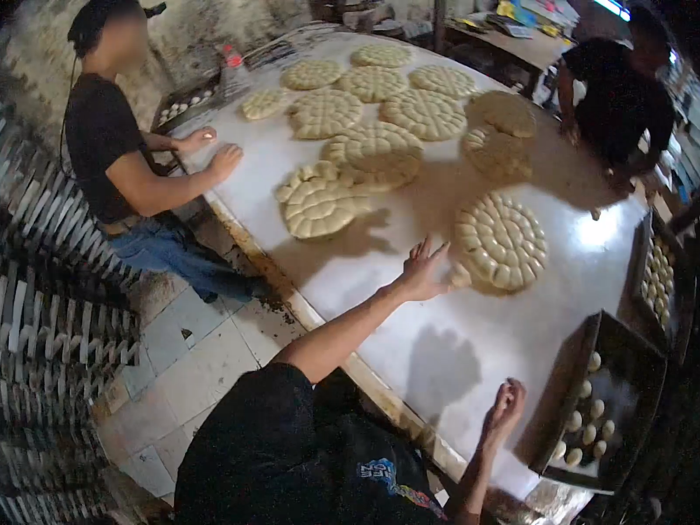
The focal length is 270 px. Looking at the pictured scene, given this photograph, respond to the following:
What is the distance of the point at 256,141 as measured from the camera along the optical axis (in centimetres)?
87.0

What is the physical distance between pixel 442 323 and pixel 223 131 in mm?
1033

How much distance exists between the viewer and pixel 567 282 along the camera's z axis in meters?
0.51

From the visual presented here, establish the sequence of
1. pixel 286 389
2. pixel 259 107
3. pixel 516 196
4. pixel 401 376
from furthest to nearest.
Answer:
pixel 259 107 > pixel 516 196 > pixel 401 376 > pixel 286 389

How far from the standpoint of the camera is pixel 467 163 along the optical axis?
2.146 feet

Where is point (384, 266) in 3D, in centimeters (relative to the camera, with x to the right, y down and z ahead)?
(7.9, 0.9, 61.6)

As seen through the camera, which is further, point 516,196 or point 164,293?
point 164,293

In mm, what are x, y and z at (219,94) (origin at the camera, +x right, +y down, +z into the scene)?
(-618, -824, 1002)

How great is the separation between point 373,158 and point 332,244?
0.871 ft

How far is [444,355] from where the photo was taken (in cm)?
51.2

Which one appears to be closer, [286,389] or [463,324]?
[286,389]

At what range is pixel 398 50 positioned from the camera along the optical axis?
949mm

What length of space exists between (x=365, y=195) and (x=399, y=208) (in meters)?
0.09

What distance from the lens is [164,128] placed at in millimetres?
1080

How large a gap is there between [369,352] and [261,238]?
22.26 inches

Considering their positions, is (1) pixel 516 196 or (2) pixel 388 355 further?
(1) pixel 516 196

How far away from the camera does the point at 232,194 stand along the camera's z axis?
0.89 meters

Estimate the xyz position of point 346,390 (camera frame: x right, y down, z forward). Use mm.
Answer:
(-5, 256, 495)

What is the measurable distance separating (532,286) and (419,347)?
30.8cm

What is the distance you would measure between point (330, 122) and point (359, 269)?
19.88 inches

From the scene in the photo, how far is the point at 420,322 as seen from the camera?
1.765ft

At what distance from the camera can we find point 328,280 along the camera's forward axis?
2.042 feet

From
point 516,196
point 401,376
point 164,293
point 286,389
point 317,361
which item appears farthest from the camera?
point 164,293
